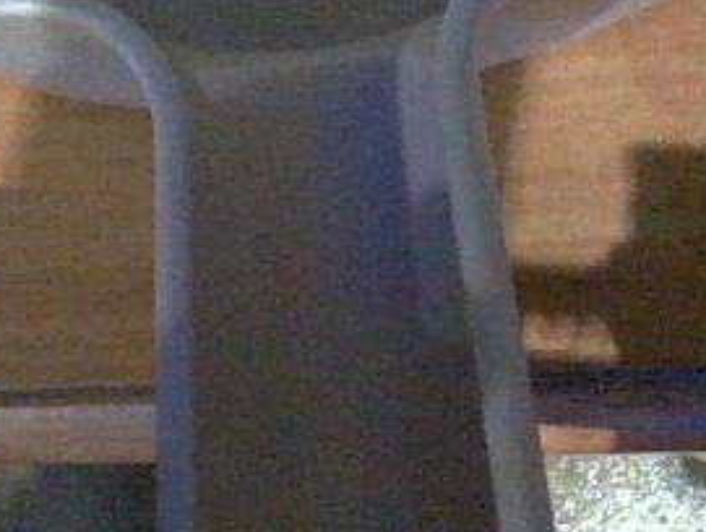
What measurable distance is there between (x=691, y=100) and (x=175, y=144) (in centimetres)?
8.7

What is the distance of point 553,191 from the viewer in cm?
15.2

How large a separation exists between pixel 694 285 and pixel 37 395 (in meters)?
0.097

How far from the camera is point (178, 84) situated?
10.0cm

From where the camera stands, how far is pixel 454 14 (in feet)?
0.305

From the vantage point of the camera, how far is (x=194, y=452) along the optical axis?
0.279ft

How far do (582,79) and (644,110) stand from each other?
0.010m

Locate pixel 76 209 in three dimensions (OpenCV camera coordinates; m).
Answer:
(-0.043, -0.009, 0.161)

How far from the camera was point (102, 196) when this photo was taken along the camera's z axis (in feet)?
0.528

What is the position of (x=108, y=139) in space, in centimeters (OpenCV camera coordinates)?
(-3.9, -2.0, 16.3)

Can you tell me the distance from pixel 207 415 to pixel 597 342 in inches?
3.00

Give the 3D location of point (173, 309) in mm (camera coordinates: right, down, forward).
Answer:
(-16, 4, 90)

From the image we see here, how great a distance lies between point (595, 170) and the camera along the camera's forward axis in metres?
0.152

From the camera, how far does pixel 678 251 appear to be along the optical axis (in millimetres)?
148

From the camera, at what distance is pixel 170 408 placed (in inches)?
3.43

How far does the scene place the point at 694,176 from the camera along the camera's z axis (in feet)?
0.493
